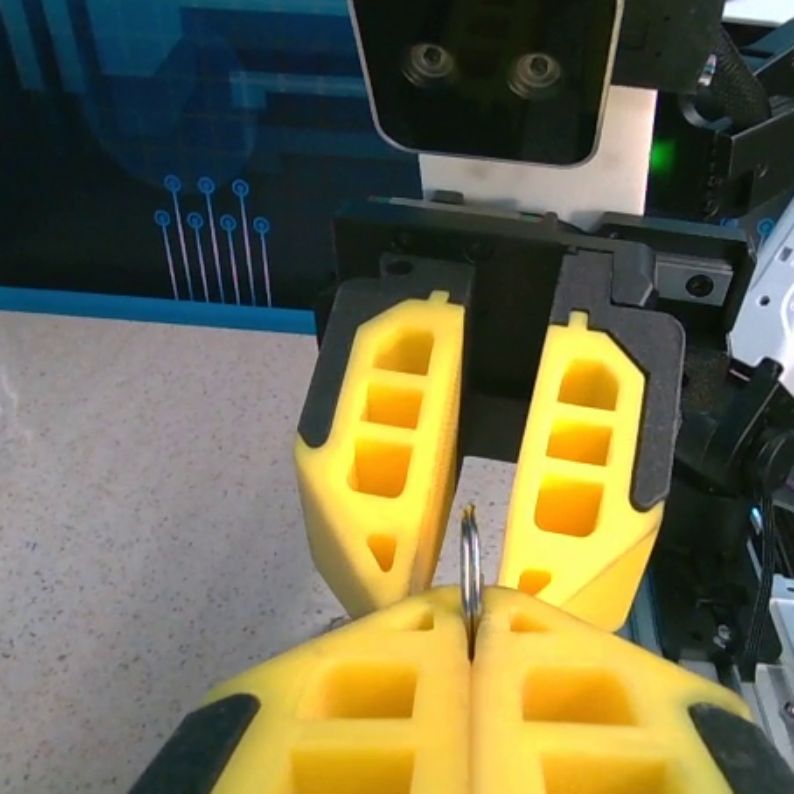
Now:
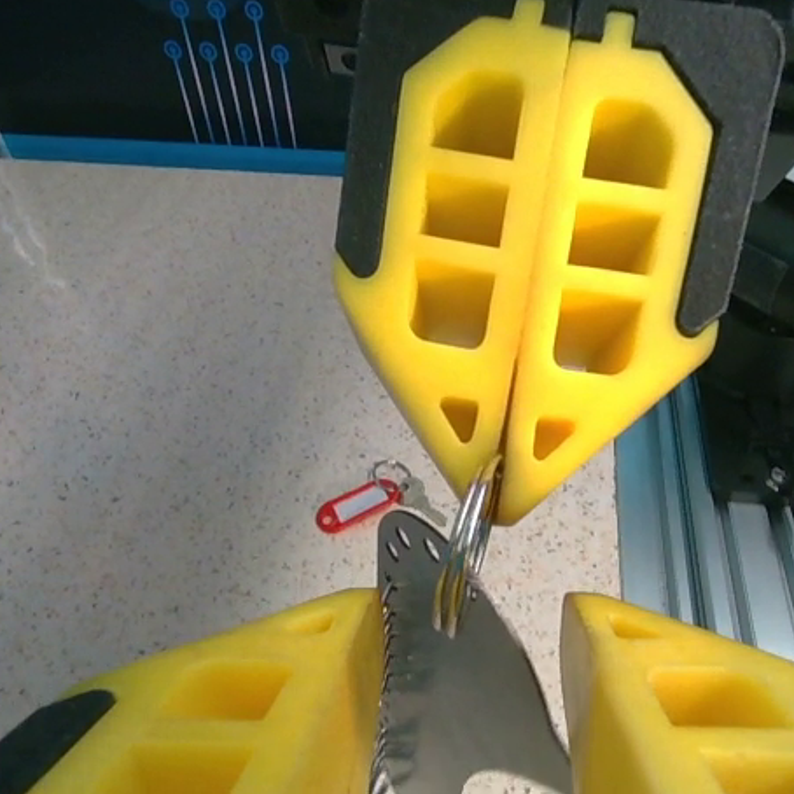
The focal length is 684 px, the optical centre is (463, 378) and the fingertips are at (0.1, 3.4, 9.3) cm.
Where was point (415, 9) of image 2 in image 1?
[368, 295]
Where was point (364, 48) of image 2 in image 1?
[335, 313]
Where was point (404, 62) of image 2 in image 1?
[358, 321]
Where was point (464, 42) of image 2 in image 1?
[396, 312]
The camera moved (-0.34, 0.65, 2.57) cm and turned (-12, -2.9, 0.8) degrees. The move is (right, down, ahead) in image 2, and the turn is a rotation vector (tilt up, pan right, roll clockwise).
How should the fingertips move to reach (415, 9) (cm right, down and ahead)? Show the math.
In image 1: (368, 295)
Lens distortion: small
With the camera's turn undone = (368, 295) rotated by (12, 2.9, -0.8) degrees = (397, 146)
Parallax in y = 146 - 9 = 137 px
Pixels from centre = 146 - 378 = -232 px
Depth = (focal length · move down - pixels from centre · move ahead) / parallax = (684 · 0.65 - (-232) · 2.57) / 137 = (444.6 - (-596.24)) / 137 = 1040.84 / 137 = 7.6 cm
Right of the camera = (x - centre x) · depth / focal length = (415 - 463) · 7.6 / 684 = -0.5 cm
Down from the camera = (y - centre y) · depth / focal length = (9 - 378) · 7.6 / 684 = -4.1 cm
From the fingertips = (right, down, depth) - fingertips = (-0.5, -4.1, 7.6) - (0.1, 3.4, 9.3) = (-0.6, -7.5, -1.7) cm
If I closed now, would that point be between the fingertips? no
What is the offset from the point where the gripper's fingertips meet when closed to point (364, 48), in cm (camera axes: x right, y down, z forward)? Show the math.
In image 1: (335, 313)
Lens distortion: small
With the camera's turn undone = (335, 313) rotated by (12, 2.9, -0.8) degrees = (364, 166)
Parallax in y = 166 - 48 = 118 px
Pixels from centre = 166 - 378 = -212 px
Depth = (focal length · move down - pixels from centre · move ahead) / parallax = (684 · 0.65 - (-212) · 2.57) / 118 = (444.6 - (-544.84)) / 118 = 989.44 / 118 = 8.4 cm
Right of the camera = (x - centre x) · depth / focal length = (364 - 463) · 8.4 / 684 = -1.2 cm
Down from the camera = (y - centre y) · depth / focal length = (48 - 378) · 8.4 / 684 = -4.1 cm
From the fingertips = (right, down, depth) - fingertips = (-1.2, -4.1, 8.4) - (0.1, 3.4, 9.3) = (-1.3, -7.5, -0.9) cm
If I closed now, would that point be between the fingertips? no
